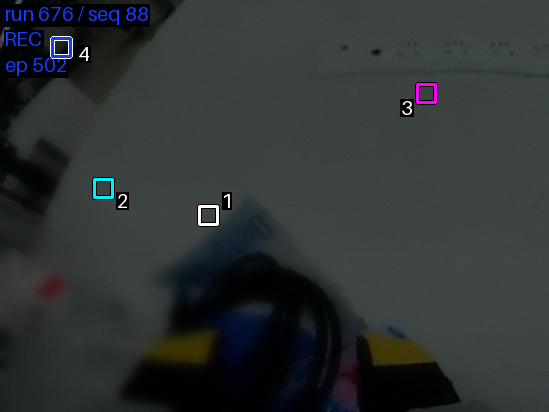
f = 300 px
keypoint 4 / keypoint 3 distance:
5.30 meters.
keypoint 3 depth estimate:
0.20 meters.
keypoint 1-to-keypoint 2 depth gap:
0.11 meters.
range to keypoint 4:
3.40 meters.
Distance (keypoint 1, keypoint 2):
0.21 meters.
